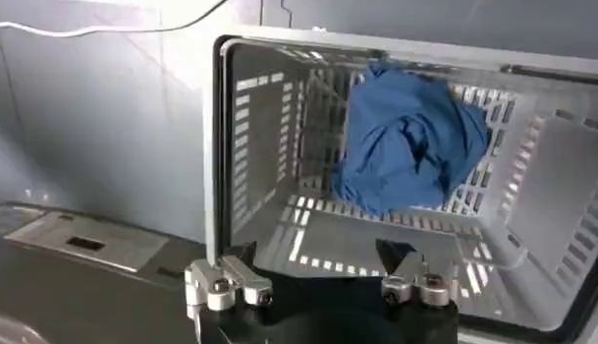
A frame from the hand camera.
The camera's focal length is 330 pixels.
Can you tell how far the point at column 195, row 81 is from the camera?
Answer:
about 0.528 metres
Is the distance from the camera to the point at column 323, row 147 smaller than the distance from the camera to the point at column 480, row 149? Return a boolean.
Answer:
false
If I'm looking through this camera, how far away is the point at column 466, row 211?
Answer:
about 0.504 metres
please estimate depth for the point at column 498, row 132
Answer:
about 0.458 metres
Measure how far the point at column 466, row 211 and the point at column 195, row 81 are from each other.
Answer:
about 0.480 metres
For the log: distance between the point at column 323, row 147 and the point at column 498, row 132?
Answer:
about 0.255 metres
